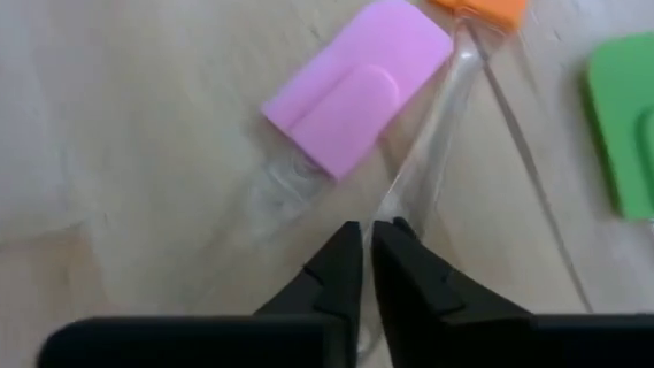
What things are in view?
Pink, green and orange spatulas, and a black gripper.

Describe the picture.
A black gripper is above a pale wooden surface where colorful spatulas with clear handles are lying.

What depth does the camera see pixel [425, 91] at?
The depth is 10.9cm.

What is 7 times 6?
Seven times six is 42.

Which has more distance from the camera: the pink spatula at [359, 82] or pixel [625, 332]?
The pink spatula at [359, 82] sits farther back.

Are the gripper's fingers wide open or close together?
The gripper's fingers are close together at the tips.

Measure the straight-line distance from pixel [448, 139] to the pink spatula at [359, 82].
They're about 3.1cm apart.

